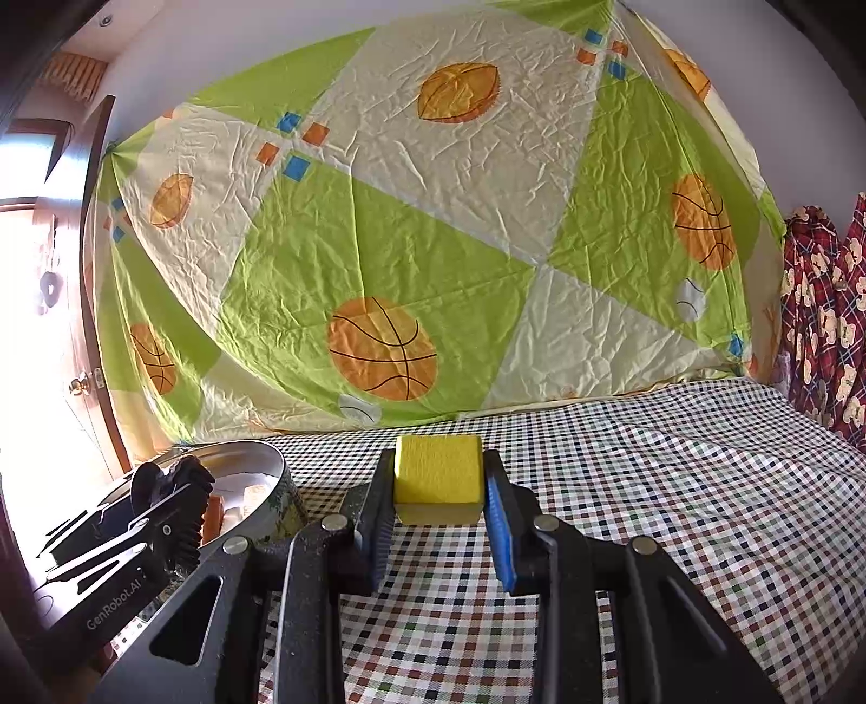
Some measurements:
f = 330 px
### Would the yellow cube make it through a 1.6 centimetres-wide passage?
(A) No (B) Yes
(A) No

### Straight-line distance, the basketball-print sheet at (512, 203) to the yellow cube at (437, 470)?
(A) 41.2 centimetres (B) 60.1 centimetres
(A) 41.2 centimetres

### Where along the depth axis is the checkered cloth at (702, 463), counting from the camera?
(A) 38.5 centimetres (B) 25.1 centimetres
(B) 25.1 centimetres

